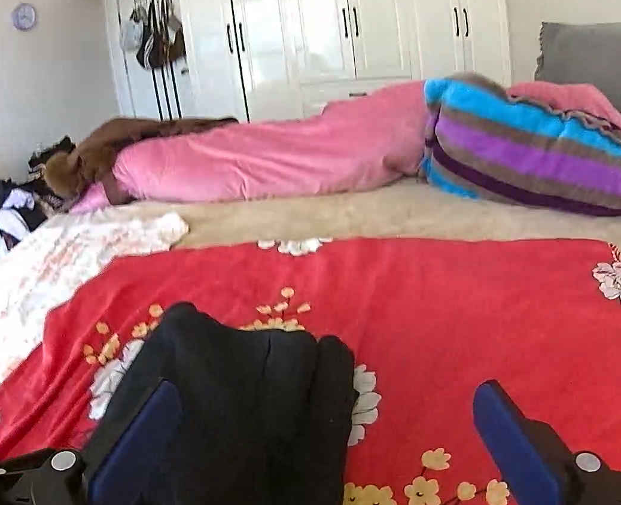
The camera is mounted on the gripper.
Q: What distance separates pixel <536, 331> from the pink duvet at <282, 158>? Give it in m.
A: I get 0.648 m.
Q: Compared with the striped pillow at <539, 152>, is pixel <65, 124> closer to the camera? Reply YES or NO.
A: NO.
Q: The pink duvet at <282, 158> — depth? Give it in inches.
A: Approximately 32.2 in.
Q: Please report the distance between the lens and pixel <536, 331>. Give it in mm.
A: Looks like 329 mm.
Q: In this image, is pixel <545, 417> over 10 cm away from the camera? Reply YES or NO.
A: YES.
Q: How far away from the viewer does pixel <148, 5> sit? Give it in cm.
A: Estimated at 250.6 cm.
